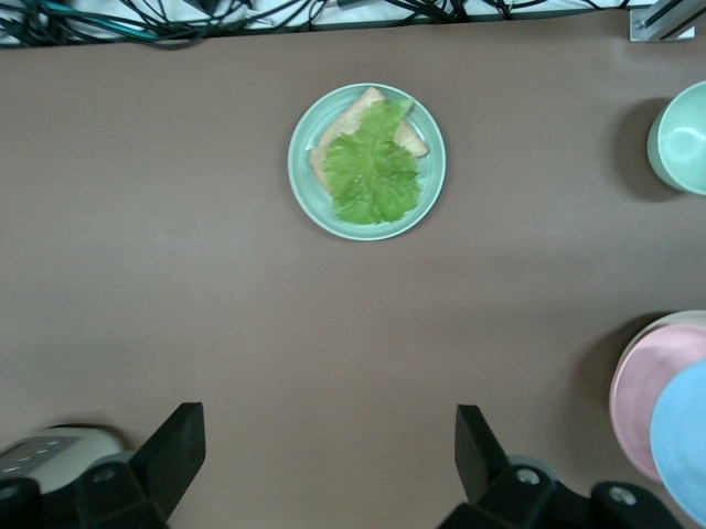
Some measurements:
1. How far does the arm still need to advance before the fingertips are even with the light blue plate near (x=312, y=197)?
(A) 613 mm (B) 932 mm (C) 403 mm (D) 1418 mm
(C) 403 mm
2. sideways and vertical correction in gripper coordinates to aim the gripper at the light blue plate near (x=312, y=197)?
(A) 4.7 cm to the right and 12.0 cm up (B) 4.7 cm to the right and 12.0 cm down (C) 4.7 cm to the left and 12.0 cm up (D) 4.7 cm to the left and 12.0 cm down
(C) 4.7 cm to the left and 12.0 cm up
